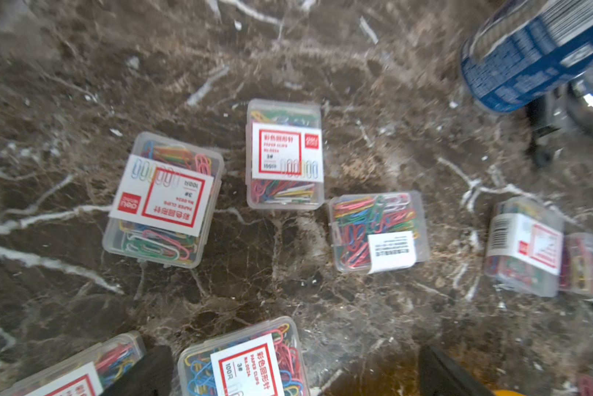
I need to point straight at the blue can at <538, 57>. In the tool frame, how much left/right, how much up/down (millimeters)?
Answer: 191 right, 107 up
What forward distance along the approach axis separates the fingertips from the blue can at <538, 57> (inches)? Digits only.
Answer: 6.4
